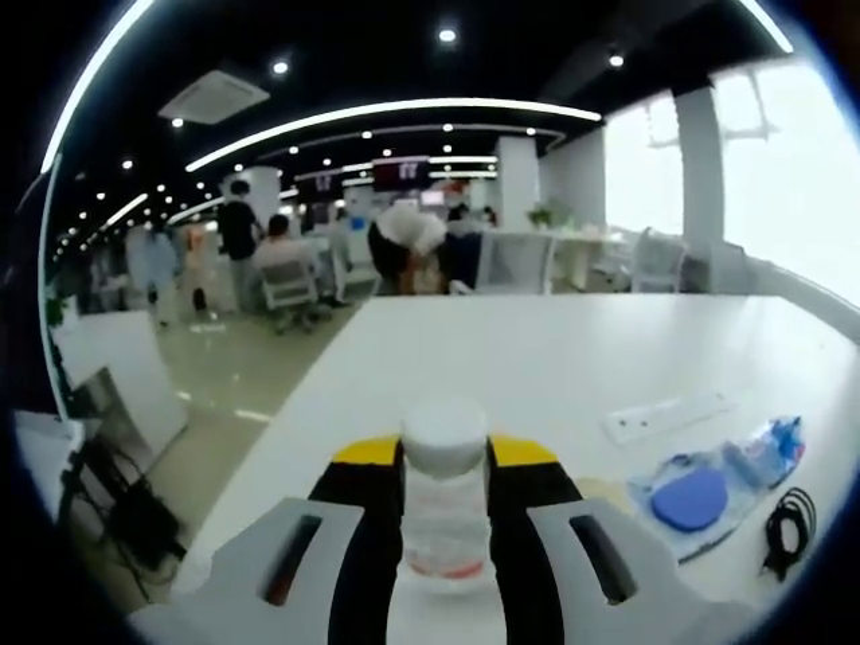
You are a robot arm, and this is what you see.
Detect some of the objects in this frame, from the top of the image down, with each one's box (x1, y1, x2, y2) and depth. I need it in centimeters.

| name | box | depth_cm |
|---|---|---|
| green potted plant | [527, 204, 552, 228] | 312.1 |
| white office chair | [632, 227, 687, 293] | 185.8 |
| white office chair | [449, 231, 555, 294] | 157.7 |
| white office chair | [261, 261, 331, 333] | 238.7 |
| white power strip | [601, 390, 736, 445] | 28.8 |

